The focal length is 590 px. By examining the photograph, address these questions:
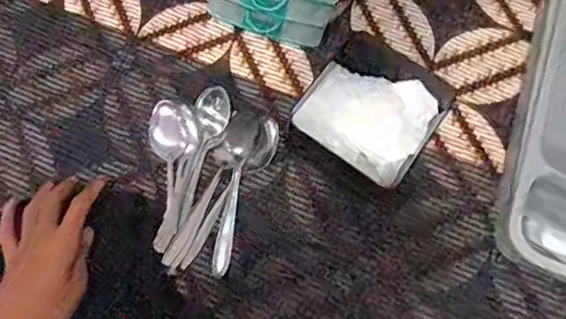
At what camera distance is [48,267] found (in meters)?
0.490

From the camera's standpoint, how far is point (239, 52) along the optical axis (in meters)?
0.672

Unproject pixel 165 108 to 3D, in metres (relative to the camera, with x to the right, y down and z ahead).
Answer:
(-0.124, -0.053, 0.603)

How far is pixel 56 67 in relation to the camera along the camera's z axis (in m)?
0.633

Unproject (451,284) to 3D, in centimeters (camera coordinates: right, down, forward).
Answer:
(15.5, 11.7, 62.6)

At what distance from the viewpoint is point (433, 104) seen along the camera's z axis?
0.638 meters

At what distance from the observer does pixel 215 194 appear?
2.006 feet

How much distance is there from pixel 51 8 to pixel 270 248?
0.375 metres

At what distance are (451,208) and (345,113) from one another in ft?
0.476

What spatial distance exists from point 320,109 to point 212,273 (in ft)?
0.638

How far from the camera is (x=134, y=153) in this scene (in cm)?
61.5

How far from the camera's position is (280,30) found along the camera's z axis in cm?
68.2

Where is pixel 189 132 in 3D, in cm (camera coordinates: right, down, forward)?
(-9.8, -2.8, 59.8)

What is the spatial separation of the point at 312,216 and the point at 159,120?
0.186 meters

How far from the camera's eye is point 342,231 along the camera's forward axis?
632 mm

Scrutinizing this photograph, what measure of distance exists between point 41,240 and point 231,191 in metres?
0.195

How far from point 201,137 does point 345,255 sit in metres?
0.187

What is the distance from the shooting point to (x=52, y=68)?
63.1cm
